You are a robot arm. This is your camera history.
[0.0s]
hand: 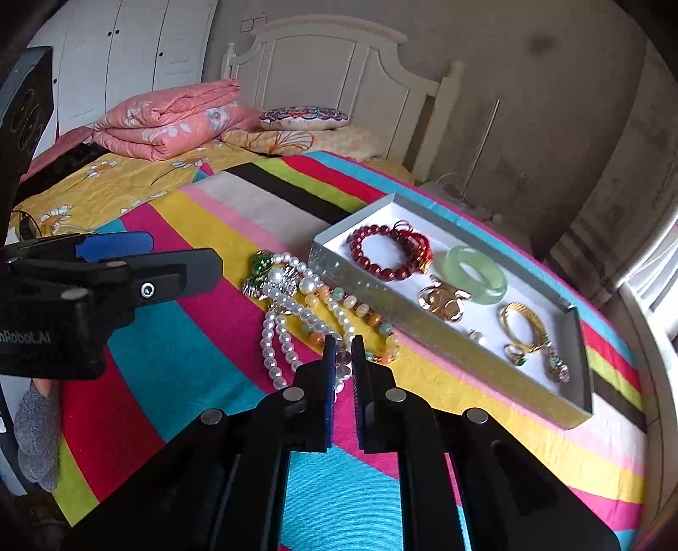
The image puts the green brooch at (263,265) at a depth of 195 millimetres.
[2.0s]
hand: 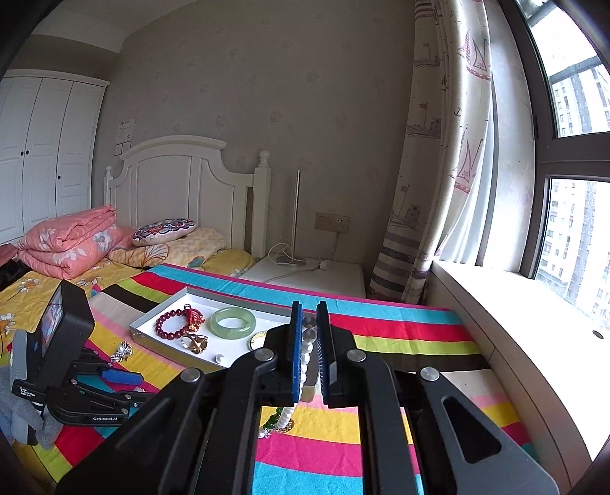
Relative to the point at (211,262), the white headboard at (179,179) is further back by 185 millimetres.
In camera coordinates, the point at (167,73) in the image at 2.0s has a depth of 1141 millimetres.
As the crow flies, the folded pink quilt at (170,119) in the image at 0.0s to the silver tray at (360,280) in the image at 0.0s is 993 millimetres.
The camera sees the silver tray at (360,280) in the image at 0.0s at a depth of 185 millimetres.
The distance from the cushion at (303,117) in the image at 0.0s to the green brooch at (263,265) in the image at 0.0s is 875 millimetres.
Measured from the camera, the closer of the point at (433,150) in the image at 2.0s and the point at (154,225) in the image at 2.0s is the point at (433,150) in the image at 2.0s.
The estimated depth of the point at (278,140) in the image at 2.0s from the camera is 1159 millimetres.
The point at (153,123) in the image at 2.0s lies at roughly 1261 millimetres from the camera.
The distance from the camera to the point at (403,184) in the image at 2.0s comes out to 848 millimetres.
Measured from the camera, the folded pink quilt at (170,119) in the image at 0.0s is 667 millimetres away.
